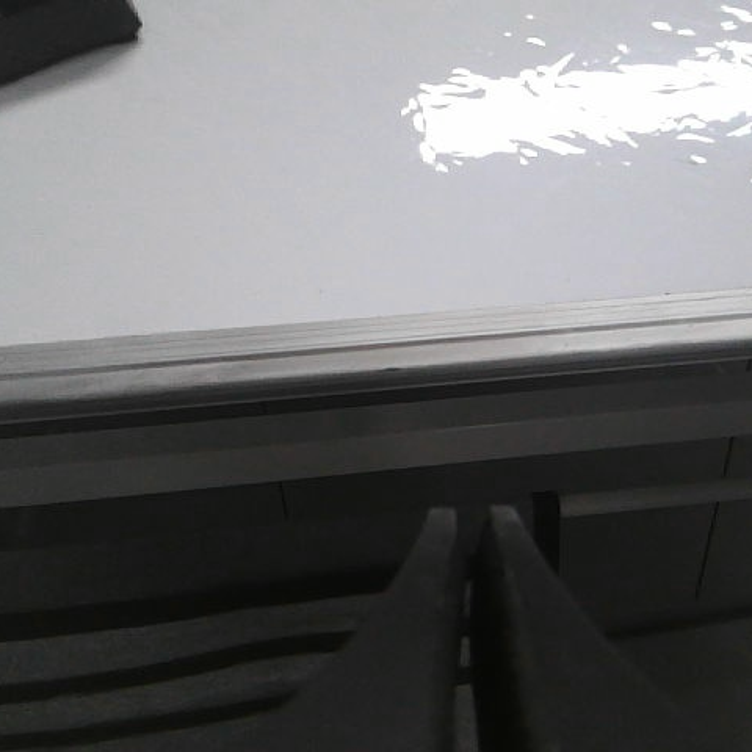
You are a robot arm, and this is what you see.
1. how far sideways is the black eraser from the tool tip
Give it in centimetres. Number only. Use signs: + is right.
-13.5
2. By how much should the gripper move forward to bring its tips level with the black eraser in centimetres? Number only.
15.9
